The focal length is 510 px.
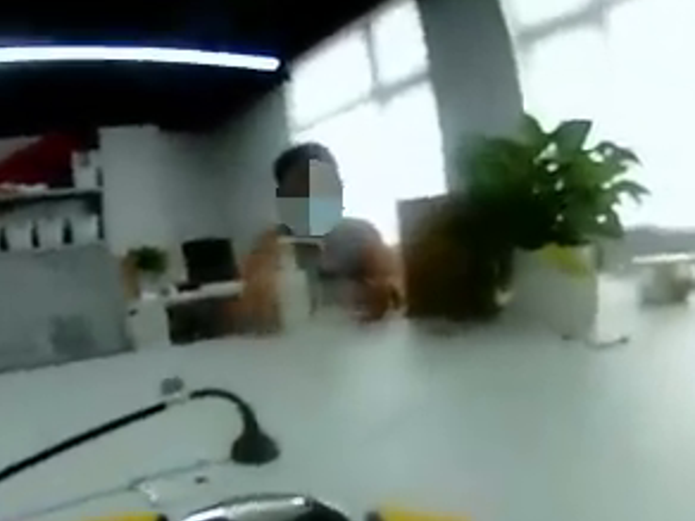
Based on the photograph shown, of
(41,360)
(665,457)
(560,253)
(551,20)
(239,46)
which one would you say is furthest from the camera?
(239,46)

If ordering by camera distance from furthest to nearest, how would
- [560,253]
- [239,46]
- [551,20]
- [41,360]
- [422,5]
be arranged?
[239,46] > [422,5] > [551,20] > [41,360] > [560,253]

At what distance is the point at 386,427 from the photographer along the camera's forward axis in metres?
0.412

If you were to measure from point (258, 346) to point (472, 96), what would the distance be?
264.8 centimetres

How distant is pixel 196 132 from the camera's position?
18.886ft

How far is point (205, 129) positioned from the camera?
5.858 meters

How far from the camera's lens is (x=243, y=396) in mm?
545

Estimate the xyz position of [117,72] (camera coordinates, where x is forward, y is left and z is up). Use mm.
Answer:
(4414, 2253, 1965)

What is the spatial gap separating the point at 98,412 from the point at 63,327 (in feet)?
2.539

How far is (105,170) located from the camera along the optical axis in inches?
194.24

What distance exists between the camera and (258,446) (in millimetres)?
350

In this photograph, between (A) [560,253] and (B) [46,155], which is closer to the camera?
(A) [560,253]

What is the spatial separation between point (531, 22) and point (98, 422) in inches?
117.62

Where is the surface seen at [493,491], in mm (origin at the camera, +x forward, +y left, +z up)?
(276, -95, -139)

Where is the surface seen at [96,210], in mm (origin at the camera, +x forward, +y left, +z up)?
(4799, 2644, 572)

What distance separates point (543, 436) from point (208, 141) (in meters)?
6.019

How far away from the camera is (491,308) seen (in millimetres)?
998

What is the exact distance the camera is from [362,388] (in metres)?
0.545

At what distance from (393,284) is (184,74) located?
4626 mm

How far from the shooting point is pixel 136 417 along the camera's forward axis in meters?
0.306

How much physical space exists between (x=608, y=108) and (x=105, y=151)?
4.867 m

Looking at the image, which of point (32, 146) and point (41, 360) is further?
point (32, 146)
